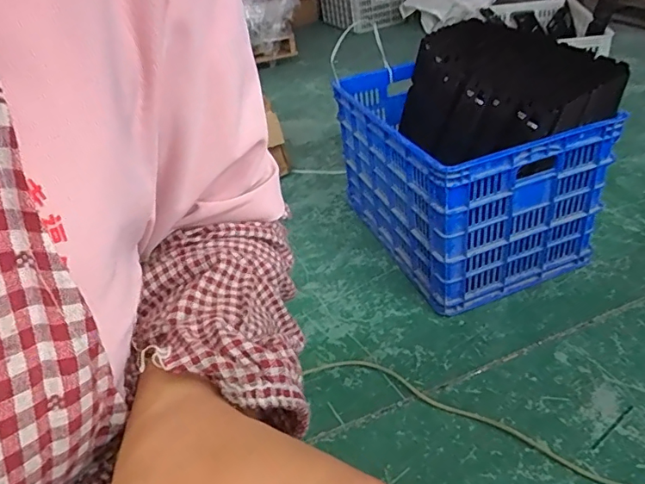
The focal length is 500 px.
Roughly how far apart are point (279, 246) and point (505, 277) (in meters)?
0.97

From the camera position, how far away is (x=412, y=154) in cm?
103.5

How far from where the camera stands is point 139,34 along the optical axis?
16.9 cm

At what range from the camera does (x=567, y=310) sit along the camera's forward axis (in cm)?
108.2

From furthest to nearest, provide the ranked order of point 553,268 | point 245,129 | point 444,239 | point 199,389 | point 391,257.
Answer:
1. point 391,257
2. point 553,268
3. point 444,239
4. point 245,129
5. point 199,389

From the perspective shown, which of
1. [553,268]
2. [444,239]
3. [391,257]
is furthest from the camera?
[391,257]

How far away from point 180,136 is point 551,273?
1127mm

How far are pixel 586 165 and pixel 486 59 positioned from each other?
0.35 metres

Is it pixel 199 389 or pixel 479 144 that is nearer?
pixel 199 389

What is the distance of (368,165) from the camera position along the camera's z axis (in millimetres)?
1348

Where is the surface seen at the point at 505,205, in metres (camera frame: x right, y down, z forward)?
(0.383, -0.077, 1.026)

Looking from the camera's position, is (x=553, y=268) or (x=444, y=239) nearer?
(x=444, y=239)

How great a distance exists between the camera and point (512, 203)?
3.365 feet

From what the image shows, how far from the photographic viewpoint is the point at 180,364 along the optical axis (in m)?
0.17

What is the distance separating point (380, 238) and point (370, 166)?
8.64 inches

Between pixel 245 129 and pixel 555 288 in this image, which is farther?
pixel 555 288

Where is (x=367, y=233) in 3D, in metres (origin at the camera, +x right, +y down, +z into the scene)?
(0.134, -0.025, 1.487)

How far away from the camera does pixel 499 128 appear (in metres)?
1.04

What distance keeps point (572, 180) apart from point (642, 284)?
0.29 meters

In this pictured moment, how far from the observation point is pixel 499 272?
3.694ft

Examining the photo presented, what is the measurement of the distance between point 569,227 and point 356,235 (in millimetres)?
608

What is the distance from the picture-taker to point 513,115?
0.99 m

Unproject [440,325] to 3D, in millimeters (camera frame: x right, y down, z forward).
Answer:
(272, 193, 1139)
